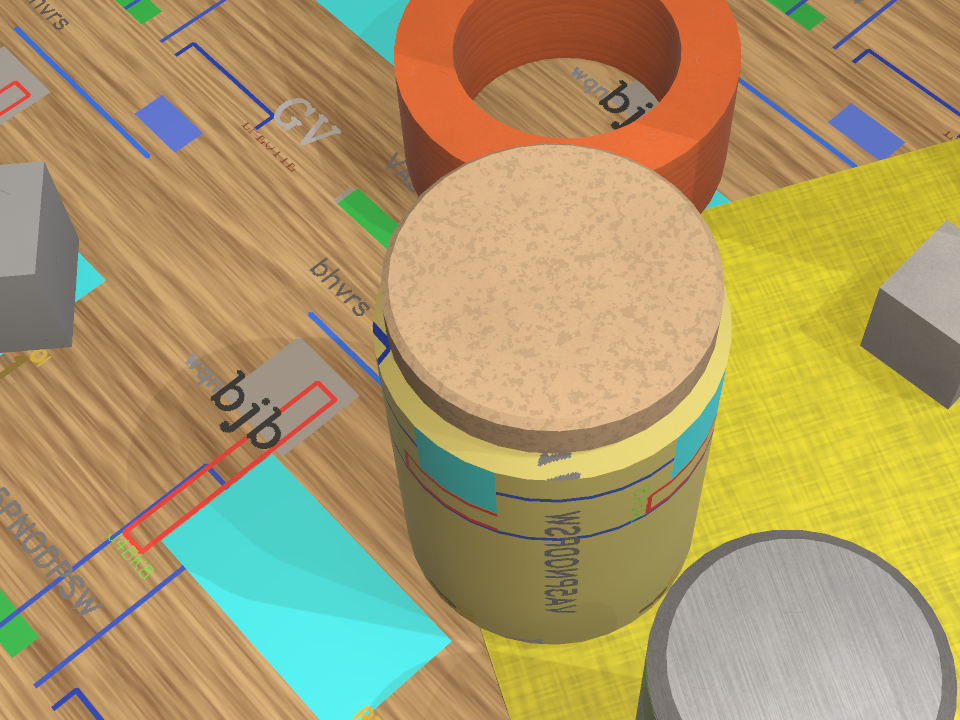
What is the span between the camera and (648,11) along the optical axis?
53.8cm

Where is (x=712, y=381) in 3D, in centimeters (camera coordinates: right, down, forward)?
(5.6, 0.5, 37.3)

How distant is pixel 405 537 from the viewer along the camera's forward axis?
1.592 ft

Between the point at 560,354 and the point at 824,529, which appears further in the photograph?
the point at 824,529

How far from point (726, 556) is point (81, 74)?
0.350m

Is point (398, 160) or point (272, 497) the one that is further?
point (398, 160)

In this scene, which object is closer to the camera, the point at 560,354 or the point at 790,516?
the point at 560,354

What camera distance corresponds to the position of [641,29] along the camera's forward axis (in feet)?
1.799

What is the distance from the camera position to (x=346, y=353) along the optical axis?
52.0 centimetres

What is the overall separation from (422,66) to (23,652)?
0.225m

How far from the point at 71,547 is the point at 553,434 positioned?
203 millimetres

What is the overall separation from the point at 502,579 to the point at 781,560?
99 mm

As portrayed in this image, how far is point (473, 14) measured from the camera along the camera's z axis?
0.535 meters

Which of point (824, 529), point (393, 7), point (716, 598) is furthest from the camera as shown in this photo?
point (393, 7)

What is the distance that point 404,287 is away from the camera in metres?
0.368

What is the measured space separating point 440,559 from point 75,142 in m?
0.234

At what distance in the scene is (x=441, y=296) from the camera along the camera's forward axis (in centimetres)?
36.6

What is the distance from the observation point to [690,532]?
451mm

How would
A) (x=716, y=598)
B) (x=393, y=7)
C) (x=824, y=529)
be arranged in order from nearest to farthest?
(x=716, y=598) < (x=824, y=529) < (x=393, y=7)

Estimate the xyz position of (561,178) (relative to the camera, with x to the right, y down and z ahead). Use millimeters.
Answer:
(20, -44, 383)

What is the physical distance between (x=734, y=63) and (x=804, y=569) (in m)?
0.222

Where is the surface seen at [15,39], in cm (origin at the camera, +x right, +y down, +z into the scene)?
(-17.7, -12.2, 59.6)

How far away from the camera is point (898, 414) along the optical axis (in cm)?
49.8
